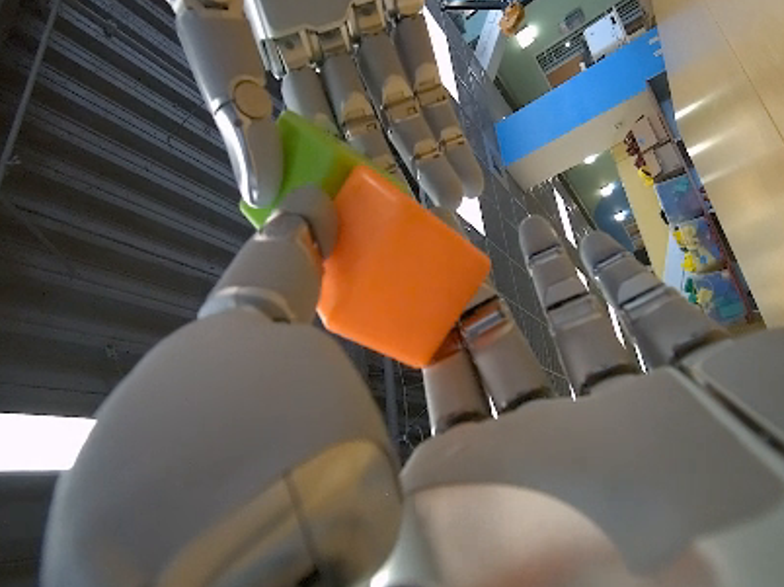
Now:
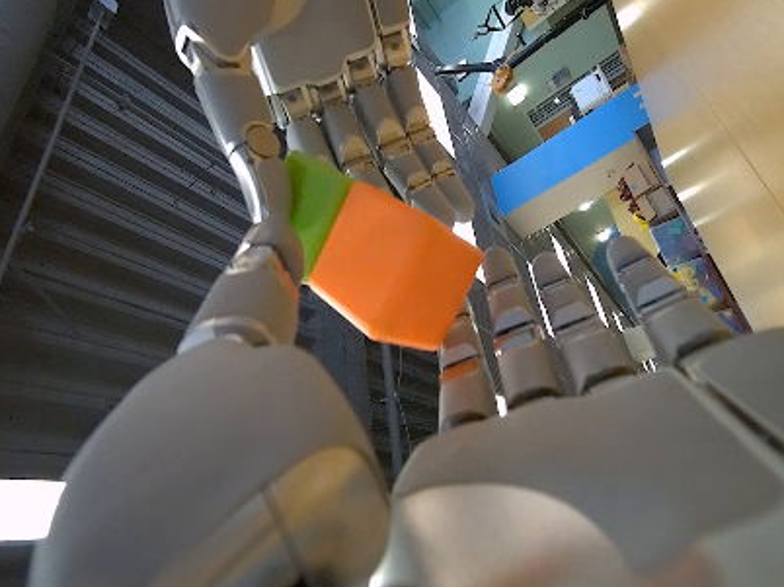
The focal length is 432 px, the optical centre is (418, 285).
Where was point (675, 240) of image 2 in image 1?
[679, 198]
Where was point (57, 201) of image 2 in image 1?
[44, 134]
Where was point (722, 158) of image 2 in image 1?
[740, 111]
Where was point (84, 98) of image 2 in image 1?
[67, 21]
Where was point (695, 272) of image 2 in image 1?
[696, 231]
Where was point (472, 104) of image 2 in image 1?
[480, 44]
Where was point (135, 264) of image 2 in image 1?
[128, 202]
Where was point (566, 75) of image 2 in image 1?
[579, 16]
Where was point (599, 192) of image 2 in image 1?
[606, 144]
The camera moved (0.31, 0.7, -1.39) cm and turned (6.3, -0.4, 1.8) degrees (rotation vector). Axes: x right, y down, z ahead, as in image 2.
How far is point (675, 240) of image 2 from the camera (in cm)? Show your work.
Match in image 1: (679, 198)
Lens distortion: small
Without the rotation = (679, 198) rotated by (-6.3, 0.4, -1.8) degrees = (677, 238)
Parallax in x = 677 − 675 = 2 px, too small to triangulate
Depth by eye ≈ 467.5 cm
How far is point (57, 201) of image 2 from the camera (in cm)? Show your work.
Match in image 1: (44, 134)
Lens distortion: small, but non-square pixels can throw off triangulation
Depth by eye ≈ 266.9 cm
